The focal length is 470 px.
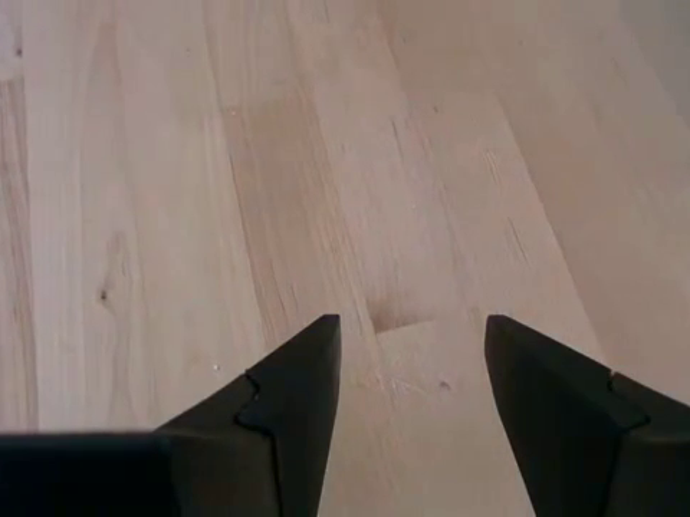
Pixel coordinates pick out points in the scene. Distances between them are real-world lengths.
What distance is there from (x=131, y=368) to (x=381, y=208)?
5.05 inches

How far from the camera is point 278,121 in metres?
0.237

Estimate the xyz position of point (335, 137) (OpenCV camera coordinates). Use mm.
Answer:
(-4, -60, 234)

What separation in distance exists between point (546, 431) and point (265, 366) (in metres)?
0.048

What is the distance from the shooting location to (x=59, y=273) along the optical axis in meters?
0.214

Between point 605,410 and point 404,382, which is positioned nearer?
point 605,410

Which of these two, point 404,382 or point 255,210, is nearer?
point 404,382

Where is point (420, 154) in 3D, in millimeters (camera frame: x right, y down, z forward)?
(38, -51, 230)

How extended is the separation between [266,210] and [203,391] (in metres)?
0.084

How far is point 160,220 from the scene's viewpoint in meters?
0.221

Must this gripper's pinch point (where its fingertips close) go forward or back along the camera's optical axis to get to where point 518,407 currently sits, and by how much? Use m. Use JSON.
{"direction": "back", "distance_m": 0.021}

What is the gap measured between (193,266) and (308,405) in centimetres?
15.4

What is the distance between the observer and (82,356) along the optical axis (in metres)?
0.202

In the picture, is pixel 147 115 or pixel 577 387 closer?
pixel 577 387

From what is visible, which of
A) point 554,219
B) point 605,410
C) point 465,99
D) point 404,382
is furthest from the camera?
point 465,99

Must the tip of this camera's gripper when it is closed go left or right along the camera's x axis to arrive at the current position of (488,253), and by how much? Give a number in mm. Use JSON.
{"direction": "right", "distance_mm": 49}

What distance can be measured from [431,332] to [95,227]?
16.0 cm

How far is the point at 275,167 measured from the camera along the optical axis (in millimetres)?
229

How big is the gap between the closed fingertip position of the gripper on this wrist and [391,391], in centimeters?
9.4

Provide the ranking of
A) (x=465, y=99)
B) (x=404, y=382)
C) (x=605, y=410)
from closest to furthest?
(x=605, y=410)
(x=404, y=382)
(x=465, y=99)

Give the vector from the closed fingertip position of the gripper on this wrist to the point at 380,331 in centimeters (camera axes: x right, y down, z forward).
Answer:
(-0.2, 1.3, 9.4)

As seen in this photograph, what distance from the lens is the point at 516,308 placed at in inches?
8.03

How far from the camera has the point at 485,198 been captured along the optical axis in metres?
0.221

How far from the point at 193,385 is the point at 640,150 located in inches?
9.49

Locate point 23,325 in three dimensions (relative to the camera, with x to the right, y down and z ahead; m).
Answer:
(-0.136, 0.029, 0.207)

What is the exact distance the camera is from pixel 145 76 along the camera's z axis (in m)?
0.247

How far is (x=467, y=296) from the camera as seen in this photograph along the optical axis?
0.677 feet
